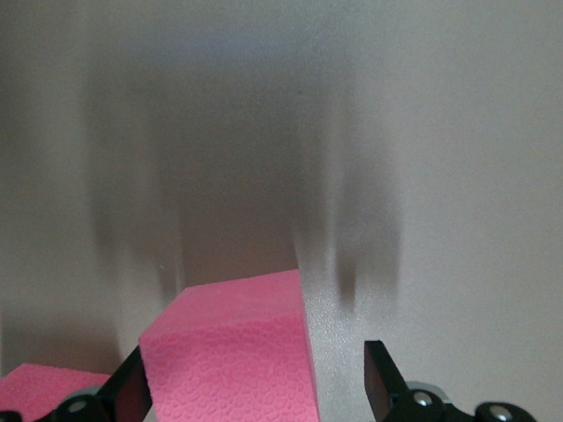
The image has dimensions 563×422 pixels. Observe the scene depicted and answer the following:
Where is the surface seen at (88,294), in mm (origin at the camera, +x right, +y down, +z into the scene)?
(-100, 43, 187)

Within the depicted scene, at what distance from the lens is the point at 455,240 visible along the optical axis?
18.0 centimetres

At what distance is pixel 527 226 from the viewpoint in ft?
0.587

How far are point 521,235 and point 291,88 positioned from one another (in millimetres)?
137

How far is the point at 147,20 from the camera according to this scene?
17.1cm

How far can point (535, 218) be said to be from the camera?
178 millimetres

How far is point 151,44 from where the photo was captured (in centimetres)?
17.3

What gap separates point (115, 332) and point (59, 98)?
12.2cm

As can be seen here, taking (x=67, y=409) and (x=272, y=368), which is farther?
(x=272, y=368)

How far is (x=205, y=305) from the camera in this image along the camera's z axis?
149 mm

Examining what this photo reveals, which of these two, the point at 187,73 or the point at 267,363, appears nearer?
the point at 267,363

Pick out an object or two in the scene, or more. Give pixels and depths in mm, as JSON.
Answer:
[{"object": "red block", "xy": [233, 362], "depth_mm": 126}]

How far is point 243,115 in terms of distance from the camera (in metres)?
0.175

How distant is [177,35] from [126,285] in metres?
0.127

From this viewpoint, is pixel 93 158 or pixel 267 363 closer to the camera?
pixel 267 363

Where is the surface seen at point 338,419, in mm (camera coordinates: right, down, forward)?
(31, 113, 192)

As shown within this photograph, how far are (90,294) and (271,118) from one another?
130 millimetres

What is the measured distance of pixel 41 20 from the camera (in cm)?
17.3
